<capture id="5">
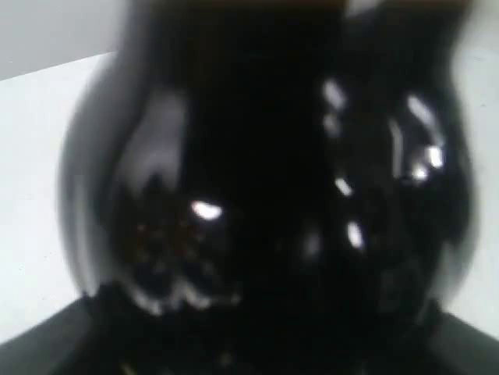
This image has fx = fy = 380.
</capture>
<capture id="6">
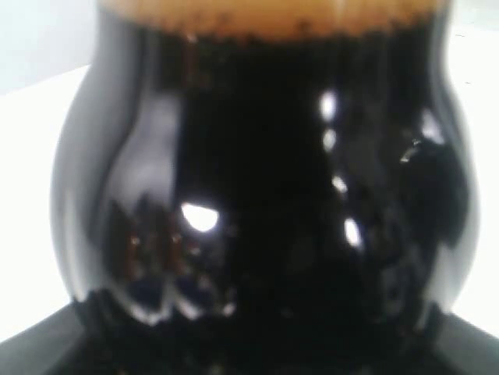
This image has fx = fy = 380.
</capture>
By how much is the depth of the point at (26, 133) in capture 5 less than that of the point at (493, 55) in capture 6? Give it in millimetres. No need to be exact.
147 millimeters

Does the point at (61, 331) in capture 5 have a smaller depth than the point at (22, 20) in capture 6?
yep

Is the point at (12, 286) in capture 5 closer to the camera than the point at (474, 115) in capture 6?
yep

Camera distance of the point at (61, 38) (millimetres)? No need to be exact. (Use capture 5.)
450 millimeters

